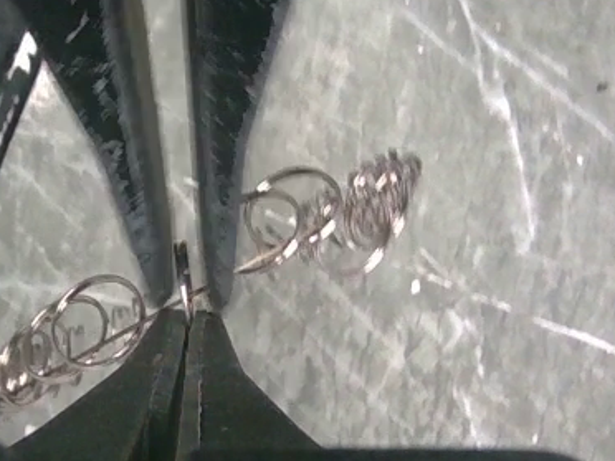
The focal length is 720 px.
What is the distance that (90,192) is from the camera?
0.408 m

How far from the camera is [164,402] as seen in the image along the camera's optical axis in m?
0.092

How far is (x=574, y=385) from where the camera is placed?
1.525 feet

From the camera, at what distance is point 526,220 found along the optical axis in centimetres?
45.7

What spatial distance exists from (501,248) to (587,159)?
7.7 cm

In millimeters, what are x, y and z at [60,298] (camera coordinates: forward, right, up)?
(405, -145, -40)

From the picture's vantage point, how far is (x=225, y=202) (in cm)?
12.3

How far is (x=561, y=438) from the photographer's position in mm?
464

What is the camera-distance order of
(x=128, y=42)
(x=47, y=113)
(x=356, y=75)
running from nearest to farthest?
(x=128, y=42)
(x=47, y=113)
(x=356, y=75)

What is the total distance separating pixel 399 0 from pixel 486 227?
14.6 centimetres

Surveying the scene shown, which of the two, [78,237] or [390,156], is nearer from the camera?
[78,237]

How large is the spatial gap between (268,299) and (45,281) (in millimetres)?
132

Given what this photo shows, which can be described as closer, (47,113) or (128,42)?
(128,42)

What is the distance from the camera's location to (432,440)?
44.9cm

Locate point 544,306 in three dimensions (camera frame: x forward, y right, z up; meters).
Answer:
(0.460, 0.143, -0.047)

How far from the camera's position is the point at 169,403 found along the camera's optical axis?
0.300 feet

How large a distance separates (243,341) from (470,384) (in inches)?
5.57

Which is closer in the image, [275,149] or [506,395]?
[275,149]

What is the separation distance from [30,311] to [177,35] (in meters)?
0.181

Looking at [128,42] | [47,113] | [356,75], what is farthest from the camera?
[356,75]

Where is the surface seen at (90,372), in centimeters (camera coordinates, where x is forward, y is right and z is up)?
(41.0, -12.9, -8.4)

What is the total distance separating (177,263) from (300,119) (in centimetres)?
30.0

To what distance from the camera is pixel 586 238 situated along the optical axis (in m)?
0.465
